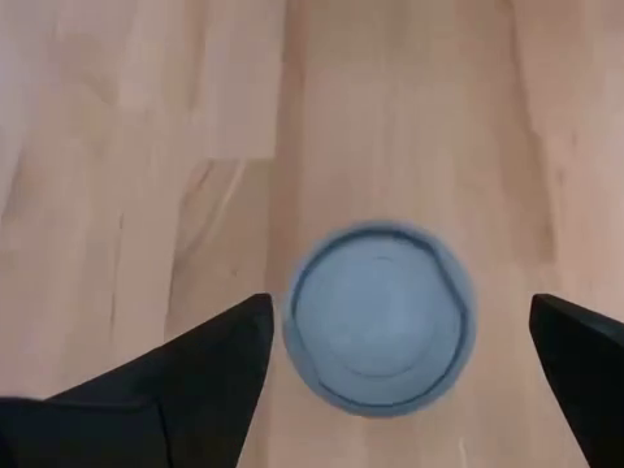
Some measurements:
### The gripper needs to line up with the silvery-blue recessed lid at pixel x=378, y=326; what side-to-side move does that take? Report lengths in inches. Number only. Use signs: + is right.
-0.3

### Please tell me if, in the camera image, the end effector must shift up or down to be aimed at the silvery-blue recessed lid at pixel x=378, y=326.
down

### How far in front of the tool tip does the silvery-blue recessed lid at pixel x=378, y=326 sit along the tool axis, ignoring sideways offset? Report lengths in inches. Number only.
0.9

